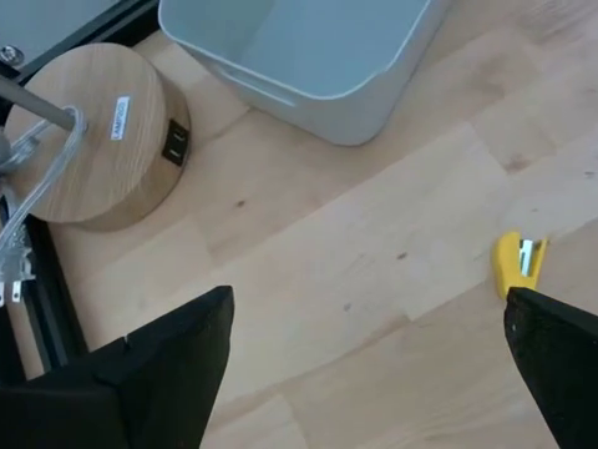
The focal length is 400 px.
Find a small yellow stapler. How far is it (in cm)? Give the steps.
Position in the image: (517, 256)
Endpoints: (493, 260), (538, 272)
Apparent size = √((538 − 493)² + (272 − 260)²) = 47 px
Physical size ≈ 2.5 cm
Depth = focal length × physical size ÷ apparent size = 400 × 2.5 ÷ 47 = 21.3 cm
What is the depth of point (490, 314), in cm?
23.7
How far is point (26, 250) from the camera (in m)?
0.281
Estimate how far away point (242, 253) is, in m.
0.279
